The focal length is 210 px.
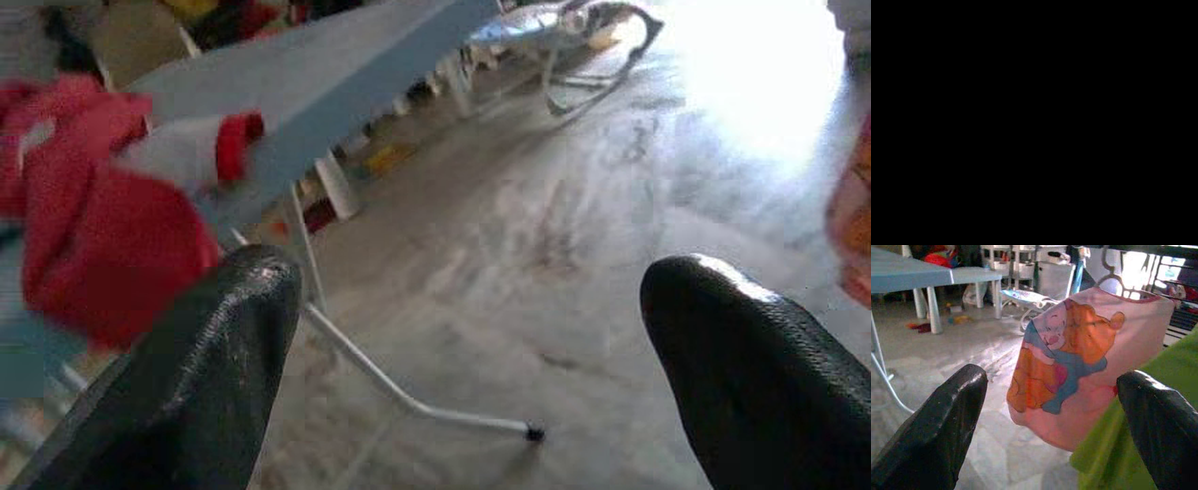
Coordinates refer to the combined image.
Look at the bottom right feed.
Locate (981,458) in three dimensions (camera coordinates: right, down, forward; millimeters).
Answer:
(-231, 397, 896)

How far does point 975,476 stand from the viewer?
0.832 meters

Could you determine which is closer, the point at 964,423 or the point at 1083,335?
the point at 964,423

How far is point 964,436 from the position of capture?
0.247 feet

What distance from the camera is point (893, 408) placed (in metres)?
1.134

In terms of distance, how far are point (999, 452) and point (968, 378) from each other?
924 millimetres

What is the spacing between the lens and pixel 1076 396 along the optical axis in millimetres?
548

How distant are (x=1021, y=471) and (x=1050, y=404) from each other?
0.446m

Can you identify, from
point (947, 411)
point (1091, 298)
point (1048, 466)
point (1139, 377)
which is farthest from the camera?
point (1048, 466)

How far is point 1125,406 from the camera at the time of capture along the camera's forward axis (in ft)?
0.310

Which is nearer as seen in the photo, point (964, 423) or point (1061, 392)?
point (964, 423)

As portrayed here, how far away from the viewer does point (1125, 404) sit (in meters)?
0.095

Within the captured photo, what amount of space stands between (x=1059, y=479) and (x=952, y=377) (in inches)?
34.51

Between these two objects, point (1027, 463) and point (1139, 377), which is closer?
point (1139, 377)

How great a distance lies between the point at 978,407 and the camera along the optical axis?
90mm

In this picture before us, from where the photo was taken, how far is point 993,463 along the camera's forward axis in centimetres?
87.8

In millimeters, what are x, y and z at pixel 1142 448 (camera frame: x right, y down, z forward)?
(43, 33, 83)

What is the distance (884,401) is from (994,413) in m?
0.648

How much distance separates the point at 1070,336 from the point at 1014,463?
0.640 meters

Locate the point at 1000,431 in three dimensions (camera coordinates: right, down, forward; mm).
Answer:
(-167, 318, 1004)

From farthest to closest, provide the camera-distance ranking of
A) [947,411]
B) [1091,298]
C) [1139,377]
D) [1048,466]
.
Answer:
[1048,466] → [1091,298] → [1139,377] → [947,411]

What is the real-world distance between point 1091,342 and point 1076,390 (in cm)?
13.0

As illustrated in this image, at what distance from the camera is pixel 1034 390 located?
55.8 centimetres
